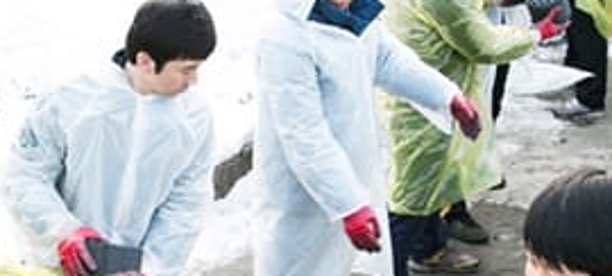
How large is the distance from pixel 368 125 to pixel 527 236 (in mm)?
2098

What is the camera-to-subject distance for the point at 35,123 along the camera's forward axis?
344cm

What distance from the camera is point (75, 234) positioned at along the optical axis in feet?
10.9

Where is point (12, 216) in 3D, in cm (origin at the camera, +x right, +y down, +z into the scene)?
(-79, 21, 345)

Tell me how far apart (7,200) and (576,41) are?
4.44 meters

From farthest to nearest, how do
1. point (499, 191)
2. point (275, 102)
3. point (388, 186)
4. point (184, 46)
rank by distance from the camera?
point (499, 191), point (388, 186), point (275, 102), point (184, 46)

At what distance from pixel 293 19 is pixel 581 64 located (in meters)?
3.56

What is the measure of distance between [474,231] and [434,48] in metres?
1.07

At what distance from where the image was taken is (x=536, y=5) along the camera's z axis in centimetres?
531

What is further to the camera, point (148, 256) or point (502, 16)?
point (502, 16)

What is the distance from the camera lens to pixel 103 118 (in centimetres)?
339

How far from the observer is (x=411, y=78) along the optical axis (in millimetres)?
4462

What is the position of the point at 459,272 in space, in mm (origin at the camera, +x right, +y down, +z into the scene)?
(645, 569, 5440)

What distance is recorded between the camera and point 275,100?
4041mm

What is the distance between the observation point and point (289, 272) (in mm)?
4246

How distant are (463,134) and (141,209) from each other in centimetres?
163

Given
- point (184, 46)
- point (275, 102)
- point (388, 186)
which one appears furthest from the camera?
point (388, 186)

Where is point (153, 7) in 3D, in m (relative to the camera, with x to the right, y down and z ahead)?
(-0.38, -0.33, 3.23)

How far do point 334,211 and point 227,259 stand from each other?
1452 millimetres

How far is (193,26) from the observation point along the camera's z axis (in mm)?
3240

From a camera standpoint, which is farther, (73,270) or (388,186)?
(388,186)

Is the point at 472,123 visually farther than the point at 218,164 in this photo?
No

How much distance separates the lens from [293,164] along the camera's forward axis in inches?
159
